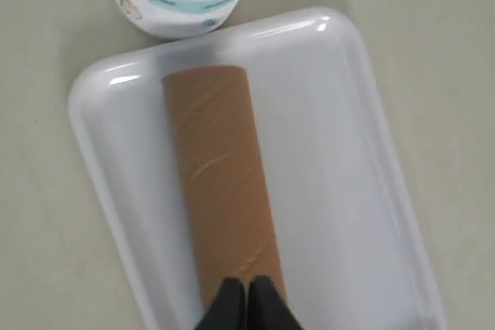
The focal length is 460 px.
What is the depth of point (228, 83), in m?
0.25
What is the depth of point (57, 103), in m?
0.28
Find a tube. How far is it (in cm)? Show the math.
Pixel: (219, 189)
Edge pixels: (183, 193), (264, 178)
Size in the image = √((264 − 183)² + (193 − 178)²) = 82 px
Physical size ≈ 4.9 cm
Distance from the camera = focal length × physical size ÷ size in the image = 460 × 4.9 ÷ 82 = 27.5 cm
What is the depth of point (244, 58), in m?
0.30
